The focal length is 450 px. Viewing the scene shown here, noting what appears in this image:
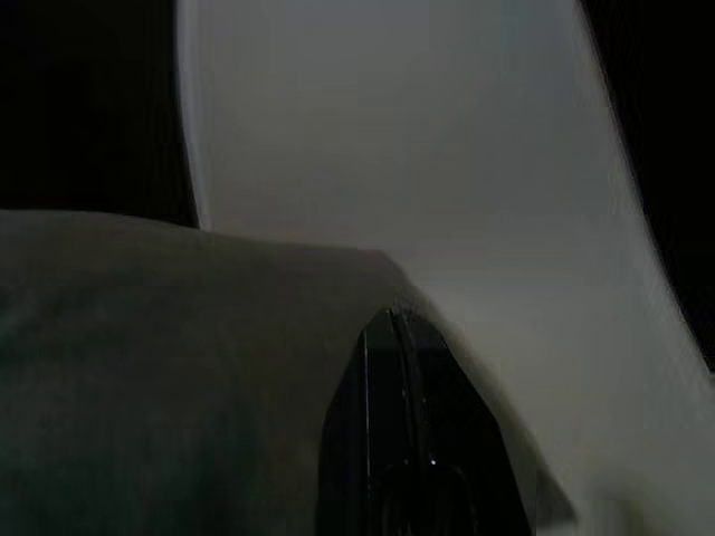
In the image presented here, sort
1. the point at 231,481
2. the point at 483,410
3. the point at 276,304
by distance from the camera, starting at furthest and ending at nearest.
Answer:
the point at 276,304 → the point at 231,481 → the point at 483,410

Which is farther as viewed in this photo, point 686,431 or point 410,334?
point 686,431

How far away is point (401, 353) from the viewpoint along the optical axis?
0.283 ft

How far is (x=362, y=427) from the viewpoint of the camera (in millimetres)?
73

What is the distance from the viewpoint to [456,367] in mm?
82

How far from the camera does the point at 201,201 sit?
1.393 ft

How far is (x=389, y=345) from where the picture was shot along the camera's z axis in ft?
0.29

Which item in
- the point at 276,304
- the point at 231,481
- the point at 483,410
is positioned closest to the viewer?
the point at 483,410

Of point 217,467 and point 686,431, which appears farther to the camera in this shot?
point 686,431

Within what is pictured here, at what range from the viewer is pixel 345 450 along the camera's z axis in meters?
0.07

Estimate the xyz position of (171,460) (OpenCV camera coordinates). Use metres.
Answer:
(-0.065, 0.069, 0.157)

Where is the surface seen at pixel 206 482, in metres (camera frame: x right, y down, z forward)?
(-0.052, 0.076, 0.155)

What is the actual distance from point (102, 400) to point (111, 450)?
0.02m

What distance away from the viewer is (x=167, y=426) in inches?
6.46

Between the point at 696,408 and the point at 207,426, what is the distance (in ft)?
0.94

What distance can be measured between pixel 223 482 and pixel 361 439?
108mm

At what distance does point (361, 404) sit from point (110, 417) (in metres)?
0.13

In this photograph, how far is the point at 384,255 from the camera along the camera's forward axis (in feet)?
1.26

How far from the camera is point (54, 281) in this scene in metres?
0.18

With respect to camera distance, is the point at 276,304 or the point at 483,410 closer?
the point at 483,410

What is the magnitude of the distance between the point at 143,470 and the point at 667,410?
29.6 cm

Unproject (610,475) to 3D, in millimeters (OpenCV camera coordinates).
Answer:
(156, 130, 277)
